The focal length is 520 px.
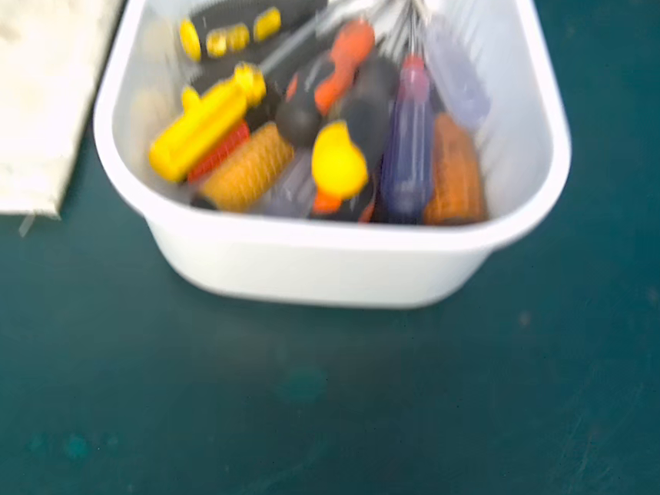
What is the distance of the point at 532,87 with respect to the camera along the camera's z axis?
0.221 metres

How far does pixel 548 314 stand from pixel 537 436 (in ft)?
0.173

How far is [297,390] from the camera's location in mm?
202

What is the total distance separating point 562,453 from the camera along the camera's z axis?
0.669 ft

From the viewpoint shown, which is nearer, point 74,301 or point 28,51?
point 74,301

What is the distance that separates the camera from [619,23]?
36.7 cm

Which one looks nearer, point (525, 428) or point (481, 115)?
point (525, 428)

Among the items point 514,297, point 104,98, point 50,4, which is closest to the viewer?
point 104,98

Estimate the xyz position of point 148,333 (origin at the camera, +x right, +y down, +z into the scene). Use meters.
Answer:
(-0.076, 0.033, 0.205)

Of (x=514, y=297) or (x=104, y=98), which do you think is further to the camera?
(x=514, y=297)

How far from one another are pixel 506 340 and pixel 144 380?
15.1 cm

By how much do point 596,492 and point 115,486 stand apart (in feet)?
0.575

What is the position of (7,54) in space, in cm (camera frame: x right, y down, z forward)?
(-17.8, -9.8, 27.1)

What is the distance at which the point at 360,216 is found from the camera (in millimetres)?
213

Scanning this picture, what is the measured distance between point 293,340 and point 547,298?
115 millimetres

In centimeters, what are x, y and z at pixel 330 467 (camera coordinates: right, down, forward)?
(-0.1, 7.6, 18.7)

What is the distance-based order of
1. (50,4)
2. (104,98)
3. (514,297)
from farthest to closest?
(50,4) → (514,297) → (104,98)

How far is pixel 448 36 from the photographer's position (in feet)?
0.965

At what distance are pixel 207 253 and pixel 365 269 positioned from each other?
0.059 metres

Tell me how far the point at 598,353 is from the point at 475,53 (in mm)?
144

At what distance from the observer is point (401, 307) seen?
228 millimetres

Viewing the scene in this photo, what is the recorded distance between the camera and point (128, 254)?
0.736ft

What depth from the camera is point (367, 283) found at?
0.667 ft
